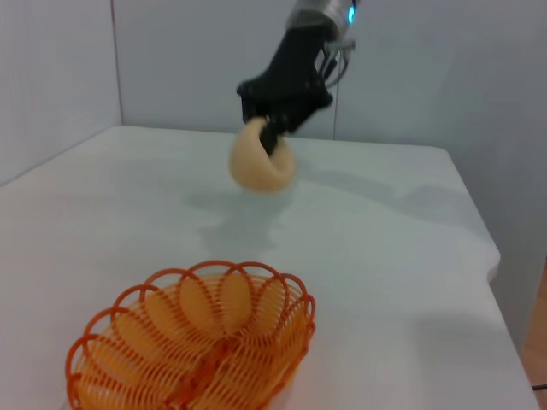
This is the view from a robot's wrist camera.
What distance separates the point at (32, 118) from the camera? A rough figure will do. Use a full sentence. The range from the camera to the point at (32, 118) is 68 cm.
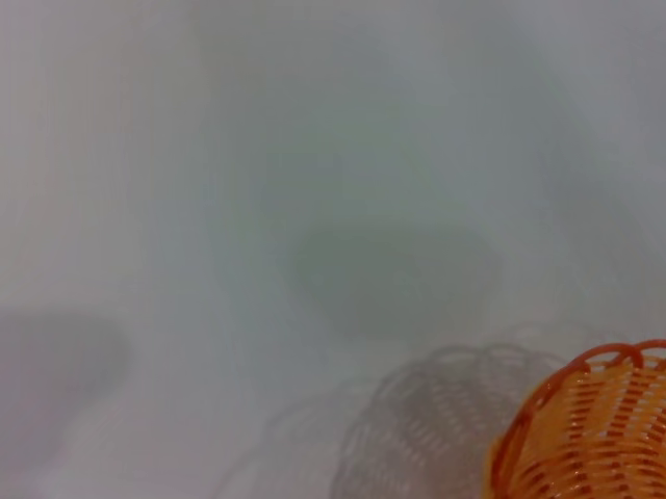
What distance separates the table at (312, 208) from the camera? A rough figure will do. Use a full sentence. The range from the camera to the table at (312, 208) is 28 cm.
